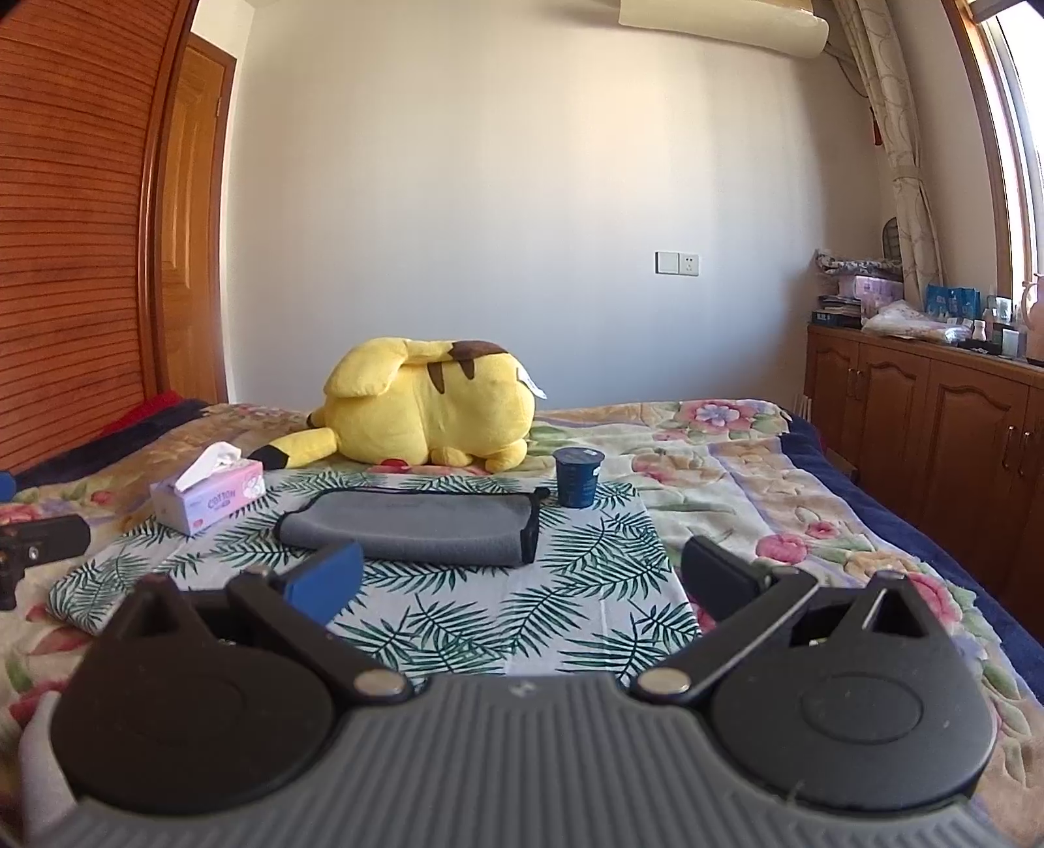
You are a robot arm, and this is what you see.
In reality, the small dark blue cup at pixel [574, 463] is 5.3 centimeters wide.
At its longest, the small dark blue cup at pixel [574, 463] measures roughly 8.1 centimeters.
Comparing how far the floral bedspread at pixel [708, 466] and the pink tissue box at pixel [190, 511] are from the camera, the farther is the floral bedspread.
